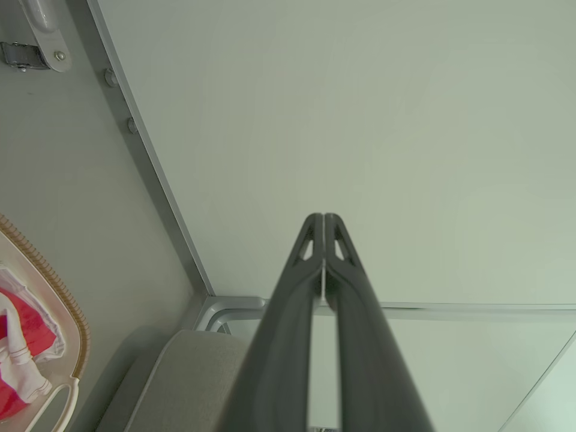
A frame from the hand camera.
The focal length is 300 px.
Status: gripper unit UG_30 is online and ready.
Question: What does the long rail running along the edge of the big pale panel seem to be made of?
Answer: It seems to be made of metal.

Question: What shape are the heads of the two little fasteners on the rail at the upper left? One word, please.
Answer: Round

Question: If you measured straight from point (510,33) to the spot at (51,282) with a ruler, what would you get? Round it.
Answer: The segment joining point (510,33) and the spot at (51,282) has a length of 29 inches.

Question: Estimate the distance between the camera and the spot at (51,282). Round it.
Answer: The spot at (51,282) is at a depth of 15 inches.

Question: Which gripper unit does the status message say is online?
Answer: The status message says gripper unit UG_30 is online.

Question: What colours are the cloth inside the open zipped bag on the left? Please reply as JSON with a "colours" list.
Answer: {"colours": ["red", "white"]}

